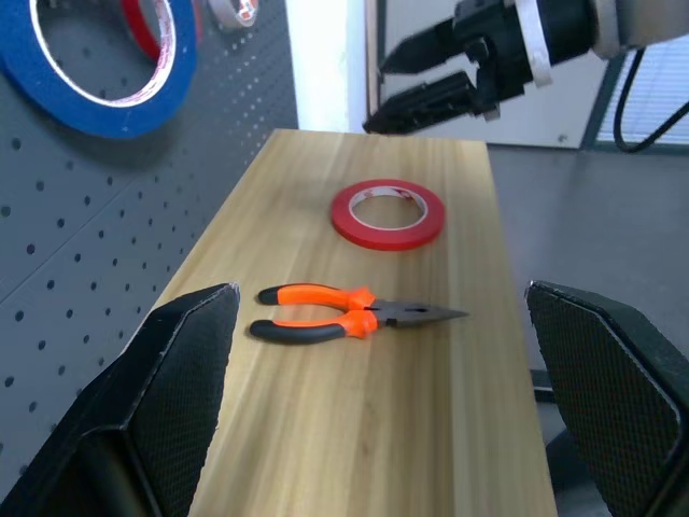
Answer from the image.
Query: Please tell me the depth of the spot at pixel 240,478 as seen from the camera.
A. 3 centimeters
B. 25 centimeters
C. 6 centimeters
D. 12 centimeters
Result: B
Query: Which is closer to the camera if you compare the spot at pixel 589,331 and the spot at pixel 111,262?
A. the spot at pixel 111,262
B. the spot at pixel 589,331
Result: B
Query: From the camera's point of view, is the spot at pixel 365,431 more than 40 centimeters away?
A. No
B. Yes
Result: A
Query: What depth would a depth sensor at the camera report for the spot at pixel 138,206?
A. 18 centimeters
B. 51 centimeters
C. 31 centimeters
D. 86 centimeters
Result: C
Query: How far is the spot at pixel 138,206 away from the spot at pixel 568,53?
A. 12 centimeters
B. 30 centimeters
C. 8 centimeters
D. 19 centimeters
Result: B
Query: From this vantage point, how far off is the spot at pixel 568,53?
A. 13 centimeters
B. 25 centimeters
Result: B
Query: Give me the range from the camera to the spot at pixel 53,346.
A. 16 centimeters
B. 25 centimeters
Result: B
